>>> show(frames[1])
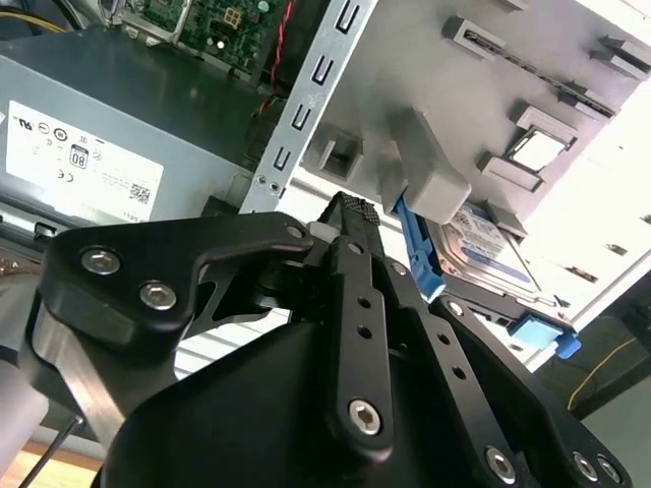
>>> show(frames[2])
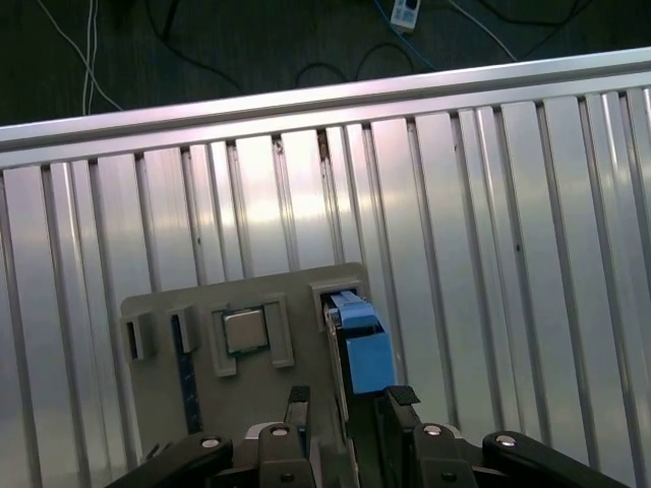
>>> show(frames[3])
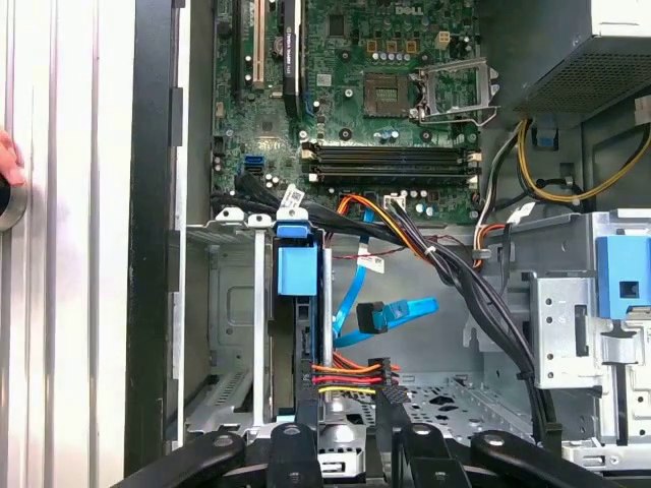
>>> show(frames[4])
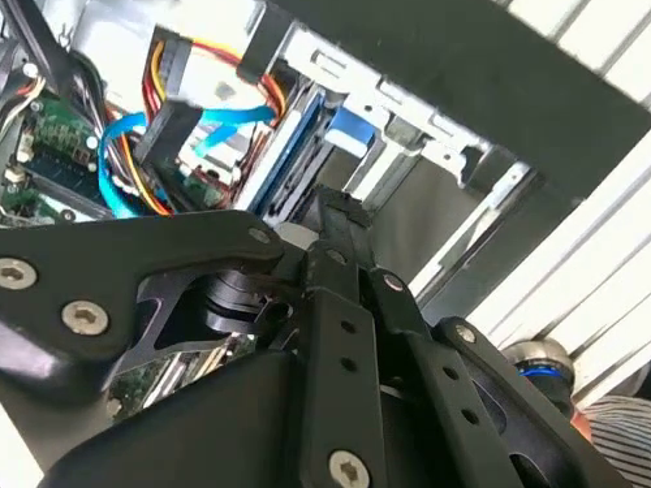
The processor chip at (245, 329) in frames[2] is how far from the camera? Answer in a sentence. It's 32.9 cm away.
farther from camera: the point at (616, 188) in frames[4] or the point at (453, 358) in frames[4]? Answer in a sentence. The point at (616, 188) in frames[4] is the more distant one.
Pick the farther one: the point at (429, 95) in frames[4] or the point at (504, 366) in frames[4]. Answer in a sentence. The point at (429, 95) in frames[4] is deeper.
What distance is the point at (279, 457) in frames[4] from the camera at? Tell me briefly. Roughly 6.8 cm from the viewpoint.
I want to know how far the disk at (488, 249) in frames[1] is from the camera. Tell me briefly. Approximately 29.8 cm.
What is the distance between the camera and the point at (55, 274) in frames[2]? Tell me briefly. 34.5 cm or so.
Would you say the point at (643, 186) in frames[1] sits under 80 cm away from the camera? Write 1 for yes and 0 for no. 1
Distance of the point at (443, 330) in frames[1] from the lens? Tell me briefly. Depth: 9.7 cm.
